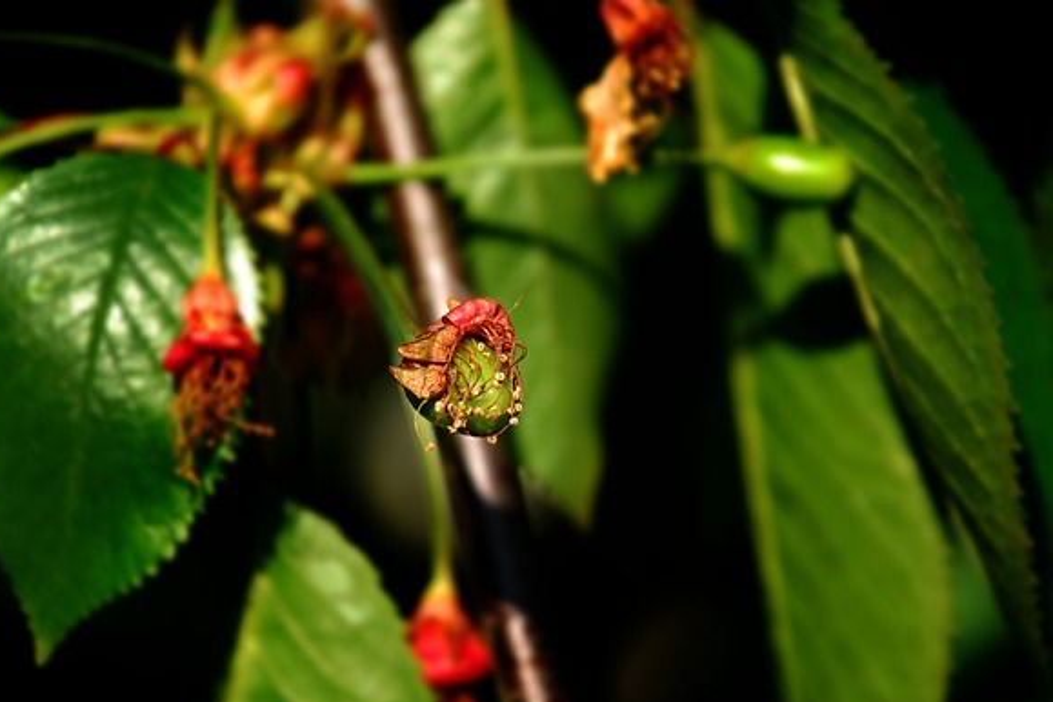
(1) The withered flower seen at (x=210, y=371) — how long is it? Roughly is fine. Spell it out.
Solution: Two centimetres.
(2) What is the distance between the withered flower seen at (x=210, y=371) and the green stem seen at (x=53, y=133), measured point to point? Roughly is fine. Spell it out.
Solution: Three centimetres.
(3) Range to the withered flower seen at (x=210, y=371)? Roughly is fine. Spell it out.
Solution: Nineteen centimetres.
